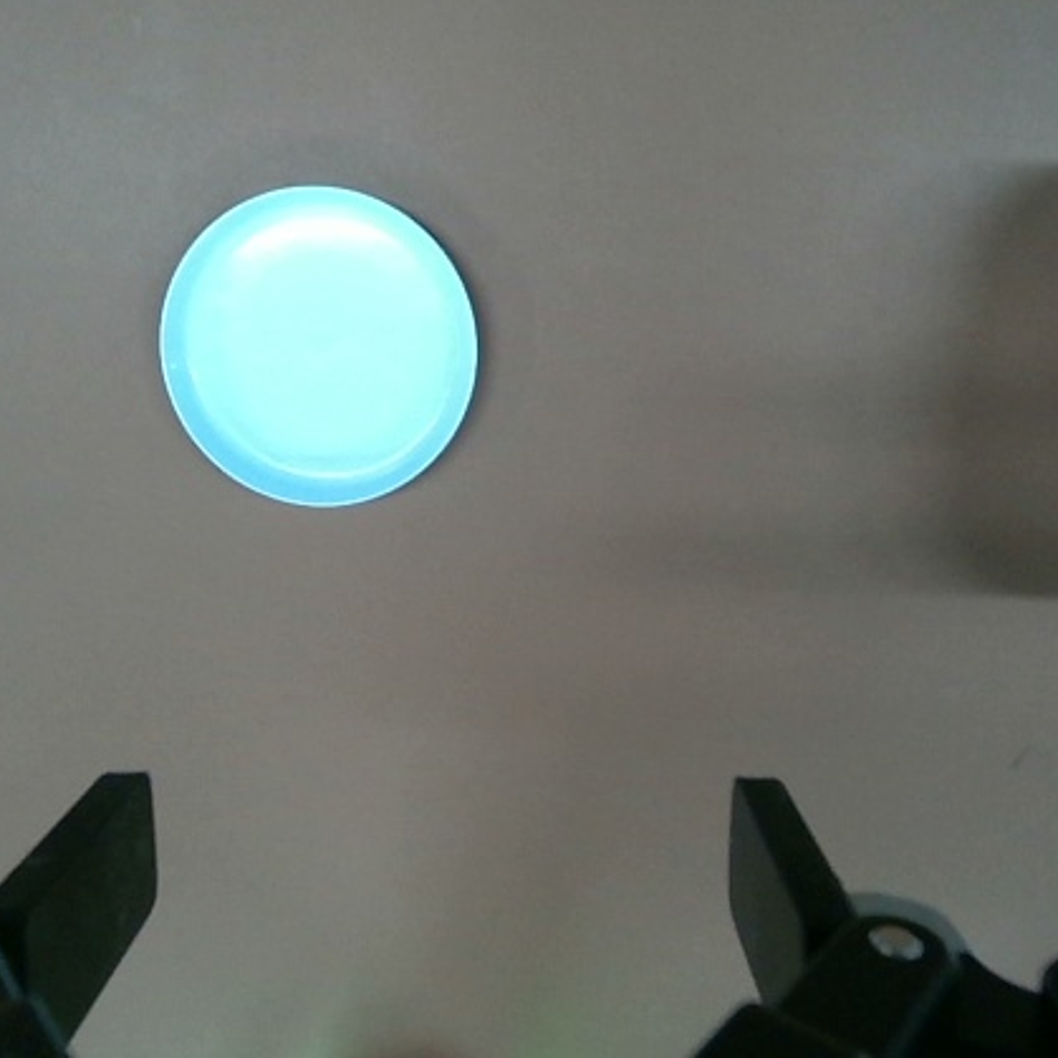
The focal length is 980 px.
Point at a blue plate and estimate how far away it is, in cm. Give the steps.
Position in the image: (319, 337)
Endpoints: (318, 188), (318, 506)
Size in the image = 506 - 188 = 318 px
Real size ≈ 18.5 cm
Distance from the camera = focal length × real size / size in the image = 980 × 18.5 / 318 = 57.0 cm
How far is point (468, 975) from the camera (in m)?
0.667
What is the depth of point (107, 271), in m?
0.580
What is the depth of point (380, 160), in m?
0.563
